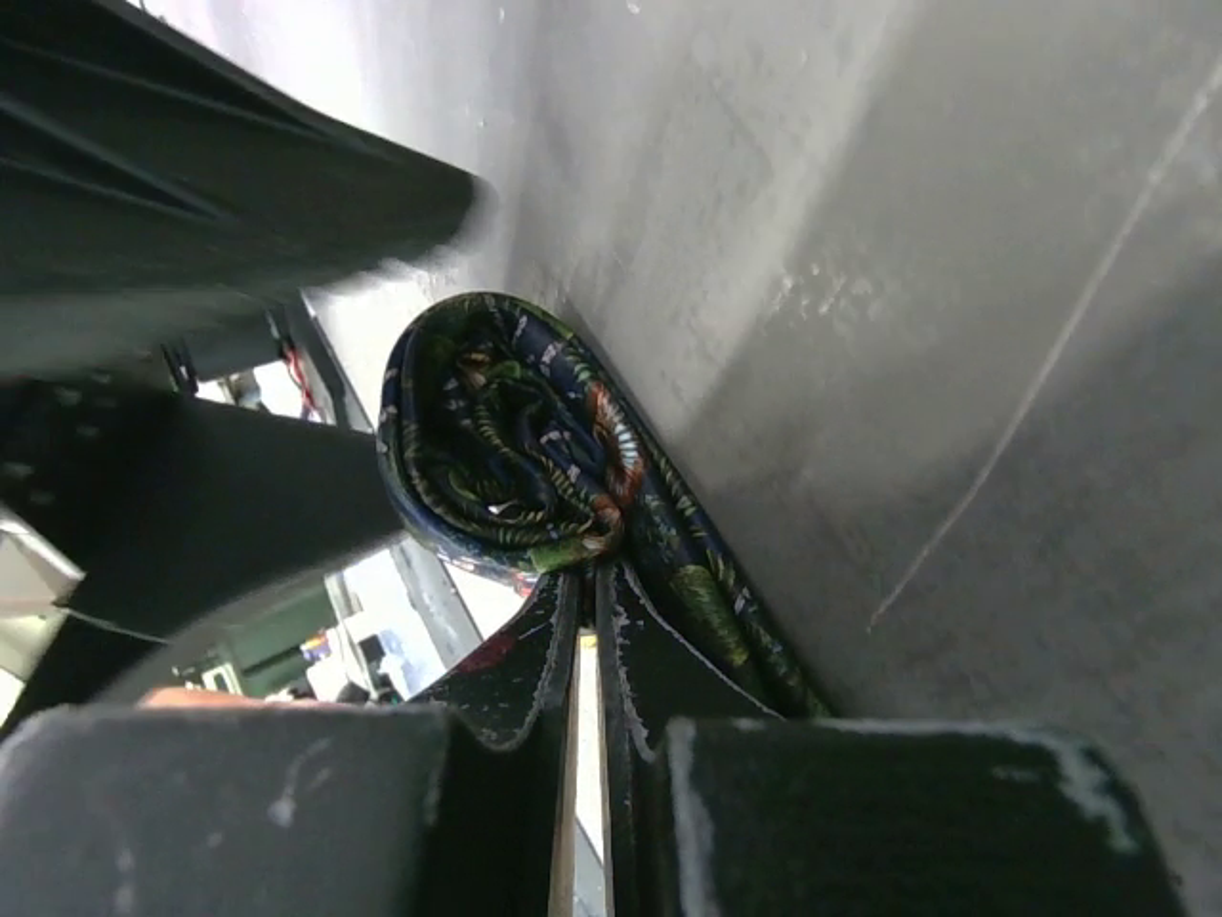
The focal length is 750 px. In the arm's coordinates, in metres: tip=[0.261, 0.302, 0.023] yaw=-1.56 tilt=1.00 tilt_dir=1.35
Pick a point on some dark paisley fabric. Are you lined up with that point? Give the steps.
Dark paisley fabric: pixel (520, 463)
Going straight down, the gripper lands at: (637, 544)
Gap right in the image ≈ -0.010 m
Gap up in the image ≈ 0.024 m
Image right, in the arm's axes = (cos(yaw), sin(yaw)) = (cos(-1.56), sin(-1.56)) = (0.011, -1.000)
Image up, in the arm's axes = (-sin(yaw), cos(yaw)) = (1.000, 0.011)
Move = gap right * image right + gap up * image up = -0.010 * (0.011, -1.000) + 0.024 * (1.000, 0.011) = (0.024, 0.010) m
Target = tip + move = (0.261, 0.302) + (0.024, 0.010) = (0.285, 0.312) m
Length of the move = sqrt(0.024^2 + 0.010^2) = 0.026 m
Lined up (within 0.02 m)? 0.026 >= 0.02, so no
